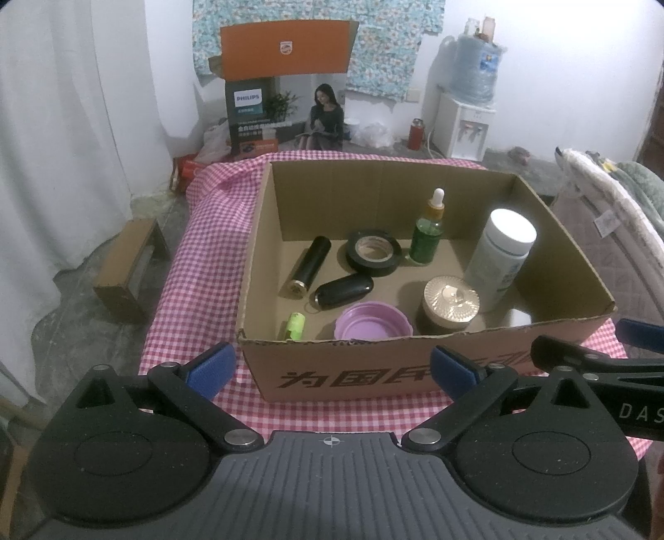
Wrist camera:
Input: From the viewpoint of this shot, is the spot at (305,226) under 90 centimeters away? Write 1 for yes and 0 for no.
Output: 1
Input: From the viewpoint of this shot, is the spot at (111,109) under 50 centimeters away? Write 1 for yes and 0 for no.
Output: 0
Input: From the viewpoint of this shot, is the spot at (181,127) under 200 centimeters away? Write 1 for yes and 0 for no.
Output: 1
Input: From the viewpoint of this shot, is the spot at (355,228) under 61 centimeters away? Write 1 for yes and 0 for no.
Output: 1
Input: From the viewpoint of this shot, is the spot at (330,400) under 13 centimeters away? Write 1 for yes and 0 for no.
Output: 0
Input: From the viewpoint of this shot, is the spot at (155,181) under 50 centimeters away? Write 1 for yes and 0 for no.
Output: 0
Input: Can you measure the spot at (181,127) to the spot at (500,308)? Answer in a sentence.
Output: I get 150.2 centimeters.
